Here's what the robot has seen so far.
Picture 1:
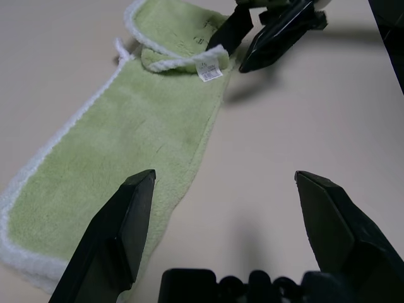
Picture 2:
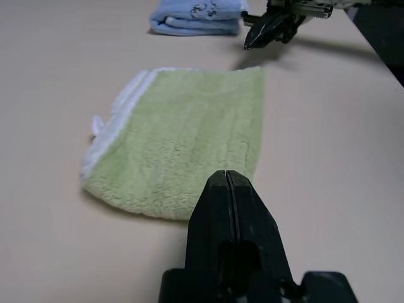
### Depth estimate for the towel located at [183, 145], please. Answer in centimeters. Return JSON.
{"value_cm": 19.3}

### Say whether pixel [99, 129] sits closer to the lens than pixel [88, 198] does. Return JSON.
{"value": false}

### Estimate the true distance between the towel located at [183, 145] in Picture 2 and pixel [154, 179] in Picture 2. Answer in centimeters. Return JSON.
{"value_cm": 3.6}

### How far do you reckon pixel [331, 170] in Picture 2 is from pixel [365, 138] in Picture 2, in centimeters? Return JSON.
{"value_cm": 6.9}

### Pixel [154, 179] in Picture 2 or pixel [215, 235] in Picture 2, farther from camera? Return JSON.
{"value": "pixel [154, 179] in Picture 2"}

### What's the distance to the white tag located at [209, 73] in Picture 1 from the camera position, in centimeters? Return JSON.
{"value_cm": 28.6}

